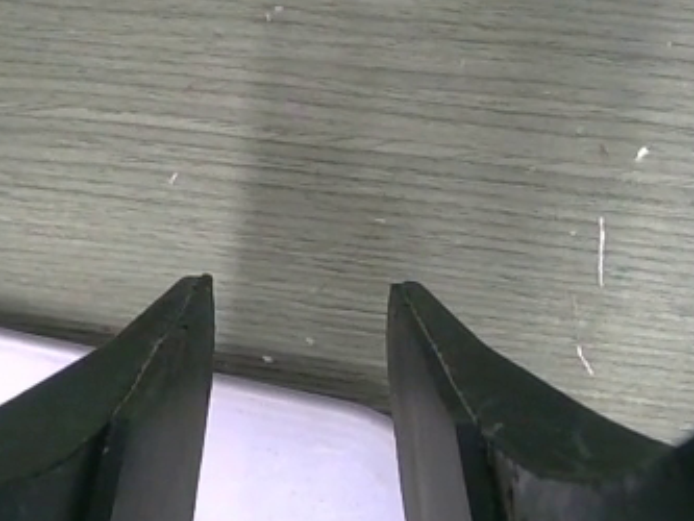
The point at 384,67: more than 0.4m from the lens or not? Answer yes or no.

No

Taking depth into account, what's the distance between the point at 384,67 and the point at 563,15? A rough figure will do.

0.04m

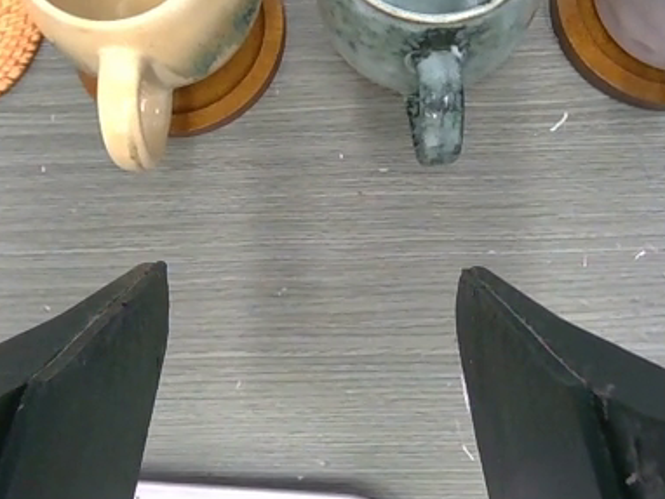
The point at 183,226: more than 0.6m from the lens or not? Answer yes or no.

No

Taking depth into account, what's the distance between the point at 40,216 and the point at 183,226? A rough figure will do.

0.07m

